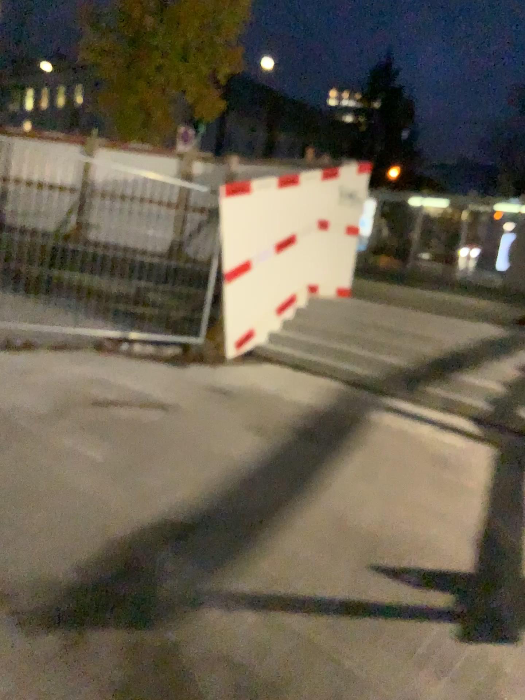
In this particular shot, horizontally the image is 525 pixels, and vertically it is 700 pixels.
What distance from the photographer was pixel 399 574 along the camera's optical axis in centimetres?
277

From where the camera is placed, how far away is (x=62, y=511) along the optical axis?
289cm

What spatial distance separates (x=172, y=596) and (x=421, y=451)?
2.91 meters

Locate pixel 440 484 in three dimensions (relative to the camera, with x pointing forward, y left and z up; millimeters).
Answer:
(4043, -1222, -969)

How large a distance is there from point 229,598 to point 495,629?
111 centimetres

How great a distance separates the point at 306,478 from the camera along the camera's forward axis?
12.3 feet

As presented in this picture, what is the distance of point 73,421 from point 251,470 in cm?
138

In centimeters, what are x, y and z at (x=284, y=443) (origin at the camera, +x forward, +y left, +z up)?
(439, -17, -75)

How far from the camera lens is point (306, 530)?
3.07 m

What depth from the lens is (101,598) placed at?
7.55ft

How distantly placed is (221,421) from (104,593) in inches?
93.5

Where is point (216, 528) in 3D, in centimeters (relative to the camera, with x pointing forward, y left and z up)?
(295, 23, -92)

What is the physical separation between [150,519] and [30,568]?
2.10 feet

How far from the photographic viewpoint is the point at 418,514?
349 centimetres

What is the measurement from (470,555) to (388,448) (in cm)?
168

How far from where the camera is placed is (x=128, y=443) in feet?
12.8

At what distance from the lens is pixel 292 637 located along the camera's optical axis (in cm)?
220

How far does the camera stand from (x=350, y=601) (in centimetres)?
249
